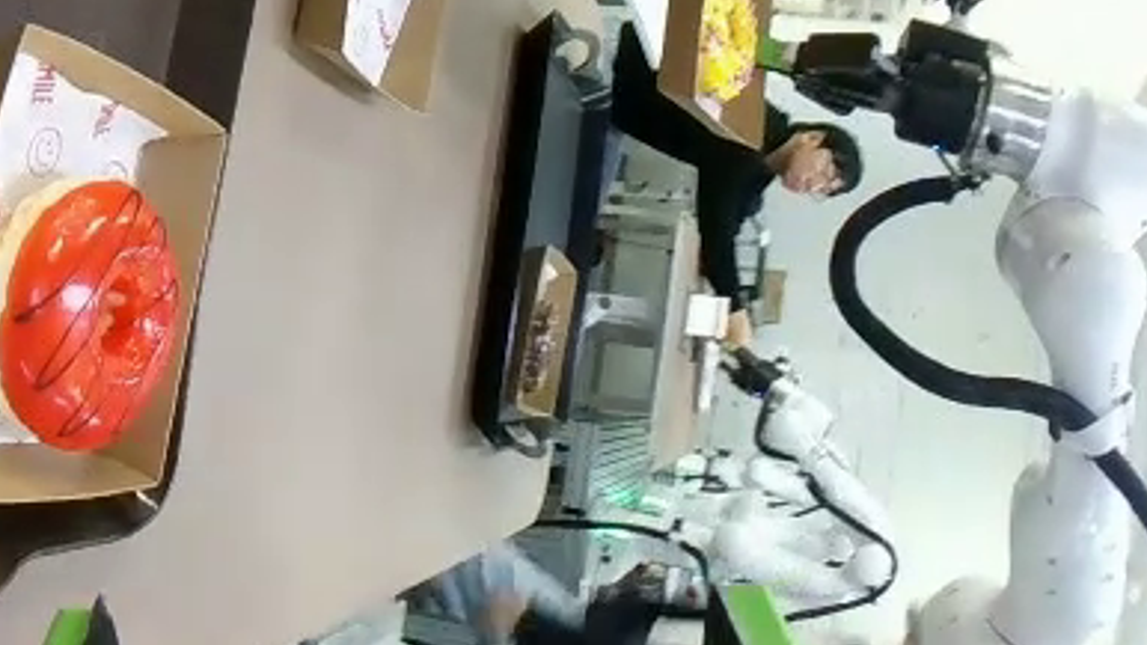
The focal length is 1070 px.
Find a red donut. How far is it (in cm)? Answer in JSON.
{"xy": [75, 283], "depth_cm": 33.8}
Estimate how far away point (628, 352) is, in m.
2.712
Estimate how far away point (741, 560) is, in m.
2.497
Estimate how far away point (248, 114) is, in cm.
51.0
